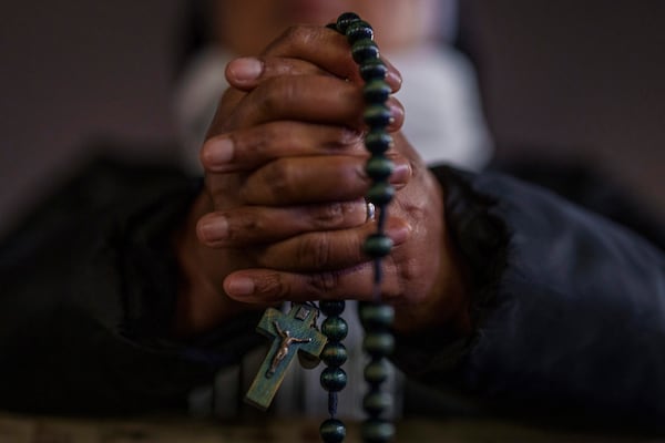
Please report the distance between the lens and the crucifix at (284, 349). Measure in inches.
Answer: Approximately 22.9 in
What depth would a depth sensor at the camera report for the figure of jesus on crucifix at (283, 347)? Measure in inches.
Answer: Approximately 22.9 in
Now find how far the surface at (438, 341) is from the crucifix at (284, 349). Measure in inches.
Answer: Approximately 4.4 in
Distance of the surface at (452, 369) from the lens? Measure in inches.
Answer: Approximately 25.1 in
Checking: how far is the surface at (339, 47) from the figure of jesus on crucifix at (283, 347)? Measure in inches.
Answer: Approximately 5.5 in
